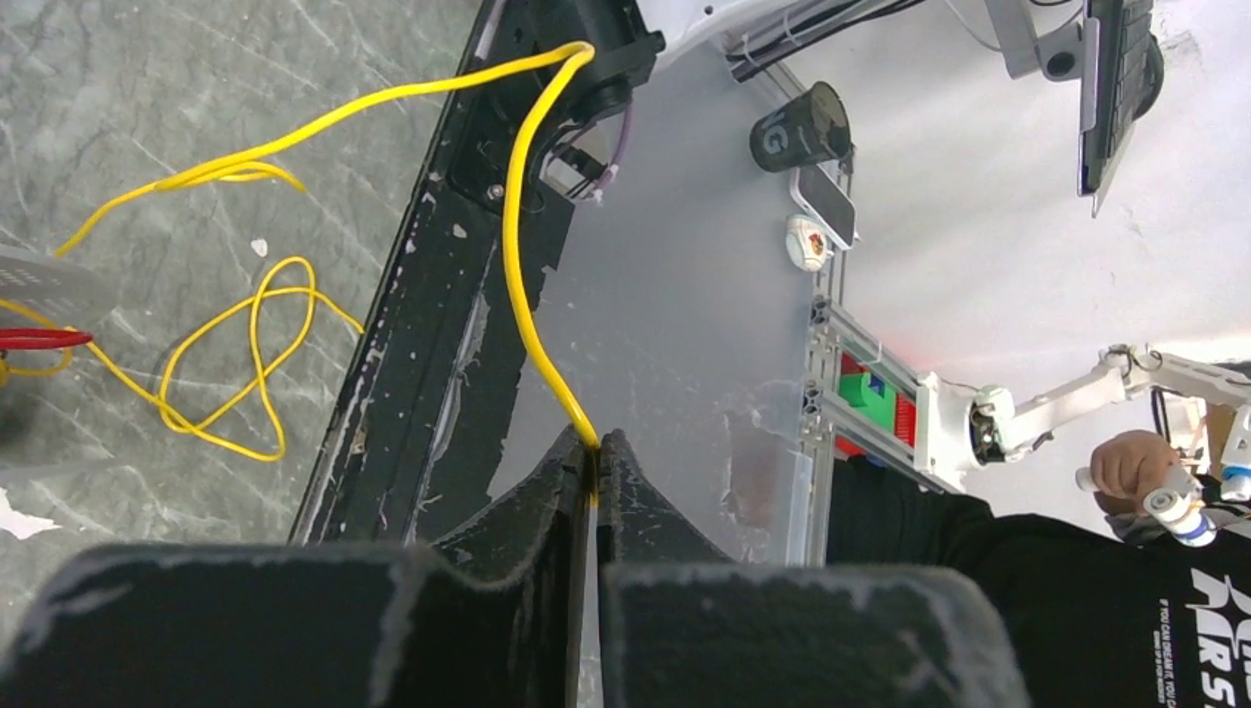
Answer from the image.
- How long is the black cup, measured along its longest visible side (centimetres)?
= 11.1
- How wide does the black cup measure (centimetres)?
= 7.2
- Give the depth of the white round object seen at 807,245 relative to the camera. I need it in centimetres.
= 77.3
